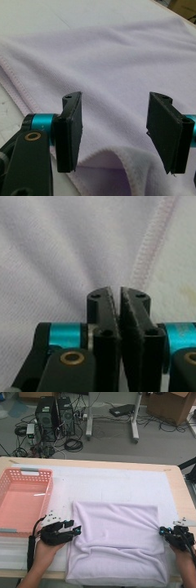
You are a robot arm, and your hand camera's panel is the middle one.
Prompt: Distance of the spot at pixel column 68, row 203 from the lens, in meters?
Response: 0.153 meters.

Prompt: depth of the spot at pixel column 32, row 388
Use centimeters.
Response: 6.9 centimeters.

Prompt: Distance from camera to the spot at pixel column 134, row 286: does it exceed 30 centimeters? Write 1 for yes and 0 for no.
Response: 0

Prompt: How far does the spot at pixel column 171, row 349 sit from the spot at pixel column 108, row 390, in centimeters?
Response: 2.0 centimeters.

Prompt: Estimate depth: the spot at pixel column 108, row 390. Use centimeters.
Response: 7.7 centimeters.

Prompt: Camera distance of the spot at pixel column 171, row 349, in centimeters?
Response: 7.8 centimeters.

